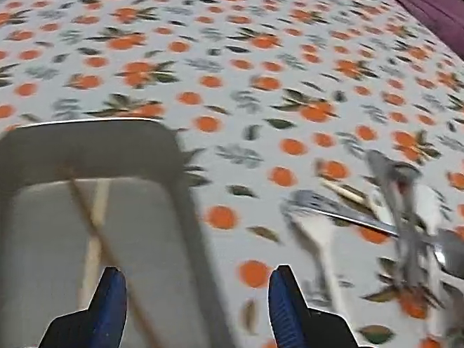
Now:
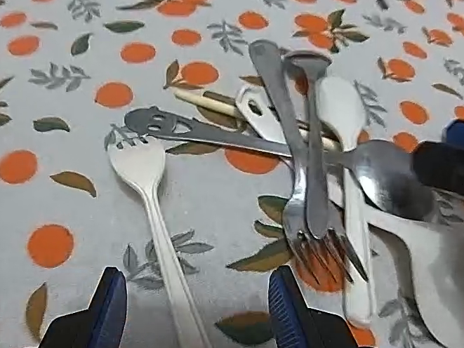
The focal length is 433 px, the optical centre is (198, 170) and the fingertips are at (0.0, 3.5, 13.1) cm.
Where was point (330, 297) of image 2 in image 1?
[418, 322]
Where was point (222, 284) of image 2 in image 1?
[359, 308]
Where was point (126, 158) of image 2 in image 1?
[307, 221]
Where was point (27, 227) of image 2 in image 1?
[236, 260]
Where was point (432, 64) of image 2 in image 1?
out of view
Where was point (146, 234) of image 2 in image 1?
[316, 272]
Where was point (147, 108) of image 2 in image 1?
[307, 190]
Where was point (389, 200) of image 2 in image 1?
[452, 268]
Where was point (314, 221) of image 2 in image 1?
[411, 276]
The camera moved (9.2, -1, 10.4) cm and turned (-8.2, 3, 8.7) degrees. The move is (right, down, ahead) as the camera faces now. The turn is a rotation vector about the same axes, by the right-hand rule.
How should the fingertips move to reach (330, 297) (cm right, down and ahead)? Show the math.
Same point in image 1: (418, 322)
Lens distortion: too large to triangulate
Estimated depth: about 17.0 cm
Right of the camera: about 5.5 cm
Down from the camera: about 5.3 cm
From the fingertips = (right, down, depth) - fingertips = (5.5, 5.3, 17.0) - (0.0, 3.5, 13.1) = (5.5, 1.8, 3.9) cm
Between the fingers? no
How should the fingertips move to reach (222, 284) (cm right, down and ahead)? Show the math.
Same point in image 1: (359, 308)
Lens distortion: too large to triangulate
Estimated depth: about 17.1 cm
Right of the camera = (x - centre x) * depth / focal length = (222 - 198) * 17.1 / 433 = 0.9 cm
Down from the camera = (y - centre y) * depth / focal length = (284 - 170) * 17.1 / 433 = 4.5 cm
From the fingertips = (right, down, depth) - fingertips = (0.9, 4.5, 17.1) - (0.0, 3.5, 13.1) = (0.9, 1.0, 4.0) cm
Between the fingers? no
